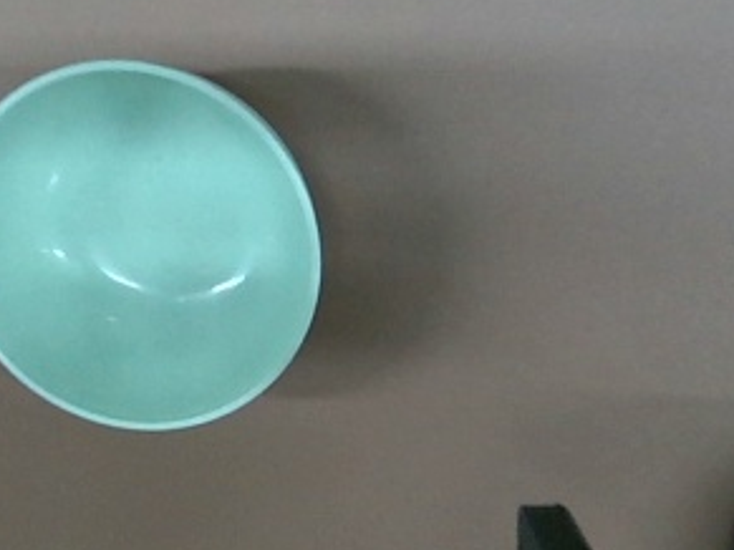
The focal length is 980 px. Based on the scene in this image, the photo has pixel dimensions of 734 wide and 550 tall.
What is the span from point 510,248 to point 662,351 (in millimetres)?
70

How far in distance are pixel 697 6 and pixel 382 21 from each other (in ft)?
0.36

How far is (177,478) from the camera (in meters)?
0.43

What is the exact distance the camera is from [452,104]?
0.36 meters

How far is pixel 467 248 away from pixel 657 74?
94 millimetres

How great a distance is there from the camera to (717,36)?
342 millimetres

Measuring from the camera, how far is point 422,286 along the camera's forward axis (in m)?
0.39

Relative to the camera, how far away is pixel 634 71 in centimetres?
34.9

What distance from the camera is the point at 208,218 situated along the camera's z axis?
38.5 centimetres

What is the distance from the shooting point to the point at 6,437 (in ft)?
1.42

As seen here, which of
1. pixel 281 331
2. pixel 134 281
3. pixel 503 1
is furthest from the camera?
pixel 134 281

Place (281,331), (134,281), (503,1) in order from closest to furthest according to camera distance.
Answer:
1. (503,1)
2. (281,331)
3. (134,281)

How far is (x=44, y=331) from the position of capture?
0.38 metres

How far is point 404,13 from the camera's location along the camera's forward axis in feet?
1.15

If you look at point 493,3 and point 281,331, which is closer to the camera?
point 493,3

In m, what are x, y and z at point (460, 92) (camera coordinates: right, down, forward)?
(0.034, -0.068, 0.358)

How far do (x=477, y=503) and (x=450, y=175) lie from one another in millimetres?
140

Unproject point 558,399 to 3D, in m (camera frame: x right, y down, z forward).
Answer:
(0.075, 0.048, 0.397)

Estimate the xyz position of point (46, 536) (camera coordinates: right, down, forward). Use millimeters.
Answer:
(-146, 118, 448)

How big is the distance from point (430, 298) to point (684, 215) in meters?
0.10

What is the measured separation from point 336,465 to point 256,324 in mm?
77

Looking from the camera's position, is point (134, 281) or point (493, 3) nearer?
point (493, 3)
